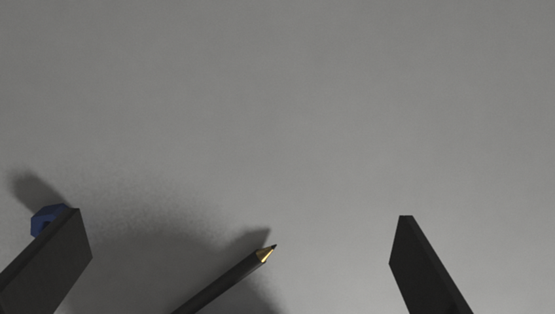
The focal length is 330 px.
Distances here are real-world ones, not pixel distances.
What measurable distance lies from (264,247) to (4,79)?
146 millimetres

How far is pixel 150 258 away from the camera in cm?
18.9

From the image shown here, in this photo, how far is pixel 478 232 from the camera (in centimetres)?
18.1

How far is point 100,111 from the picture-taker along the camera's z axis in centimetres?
15.2

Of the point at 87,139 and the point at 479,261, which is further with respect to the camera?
the point at 479,261

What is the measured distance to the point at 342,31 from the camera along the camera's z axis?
0.451 ft

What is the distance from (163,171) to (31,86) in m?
0.067

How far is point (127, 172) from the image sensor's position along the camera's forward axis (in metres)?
0.166

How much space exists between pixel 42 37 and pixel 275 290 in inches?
6.81

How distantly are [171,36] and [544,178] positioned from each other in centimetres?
19.0

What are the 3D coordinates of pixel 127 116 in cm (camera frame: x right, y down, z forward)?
(-6.9, -1.8, 15.3)

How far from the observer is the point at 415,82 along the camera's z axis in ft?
0.480

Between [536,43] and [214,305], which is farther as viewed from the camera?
[214,305]

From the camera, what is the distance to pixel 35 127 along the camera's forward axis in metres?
0.155

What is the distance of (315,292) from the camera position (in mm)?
201

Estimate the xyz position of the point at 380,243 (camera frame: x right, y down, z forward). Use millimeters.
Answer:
(57, 48, 185)

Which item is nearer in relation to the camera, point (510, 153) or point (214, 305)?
point (510, 153)

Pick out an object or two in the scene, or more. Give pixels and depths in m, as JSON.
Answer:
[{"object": "pen", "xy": [226, 281], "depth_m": 0.186}]
